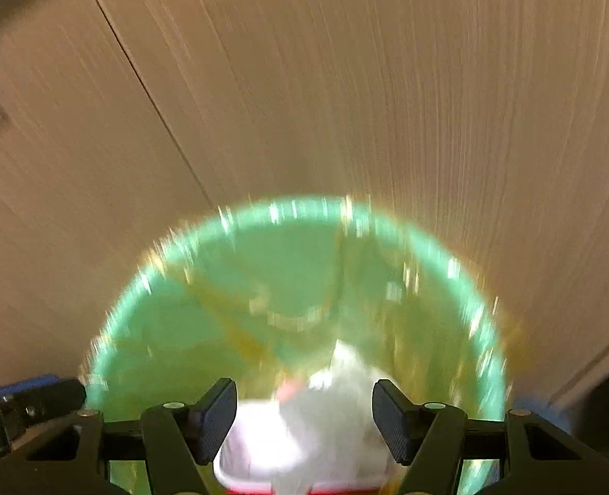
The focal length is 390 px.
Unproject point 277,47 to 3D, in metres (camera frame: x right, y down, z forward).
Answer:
(-0.019, -0.149, 0.262)

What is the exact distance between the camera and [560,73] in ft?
0.538

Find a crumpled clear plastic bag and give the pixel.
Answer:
[345, 386]

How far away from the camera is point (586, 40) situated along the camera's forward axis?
141mm

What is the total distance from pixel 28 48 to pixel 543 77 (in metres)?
0.325

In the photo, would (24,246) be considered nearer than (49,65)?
No

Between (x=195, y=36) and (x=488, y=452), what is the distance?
323mm

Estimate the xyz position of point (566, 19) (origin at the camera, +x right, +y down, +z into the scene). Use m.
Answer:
(0.132, -0.121, 0.140)

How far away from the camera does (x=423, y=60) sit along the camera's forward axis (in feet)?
0.703

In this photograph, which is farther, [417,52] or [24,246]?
[24,246]

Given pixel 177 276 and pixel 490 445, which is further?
pixel 177 276

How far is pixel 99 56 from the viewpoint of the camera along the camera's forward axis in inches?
9.52

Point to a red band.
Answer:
(253, 493)

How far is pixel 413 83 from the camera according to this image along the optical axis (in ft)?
0.765

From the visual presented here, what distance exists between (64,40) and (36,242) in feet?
0.569

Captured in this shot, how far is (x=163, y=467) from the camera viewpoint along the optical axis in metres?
0.062

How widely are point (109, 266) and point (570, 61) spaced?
16.20 inches

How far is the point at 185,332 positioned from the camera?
14.93 inches

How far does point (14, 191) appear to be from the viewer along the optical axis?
0.814 feet
